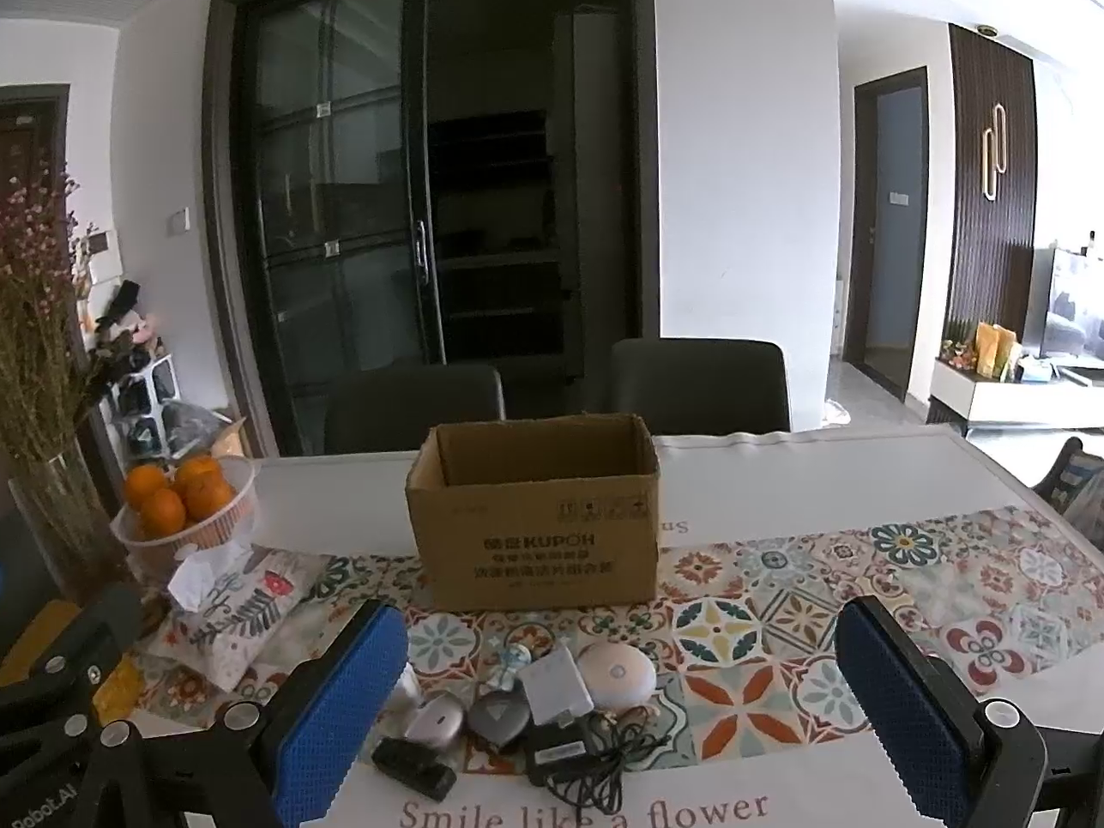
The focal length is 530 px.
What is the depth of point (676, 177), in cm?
142.3
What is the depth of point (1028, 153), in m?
1.942
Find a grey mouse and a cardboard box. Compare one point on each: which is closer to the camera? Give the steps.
Grey mouse: at (437, 723), depth ≈ 36.2 cm
Cardboard box: at (527, 514), depth ≈ 46.4 cm
Compare the depths: 36.2 < 46.4
Answer: grey mouse
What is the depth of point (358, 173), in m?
1.424
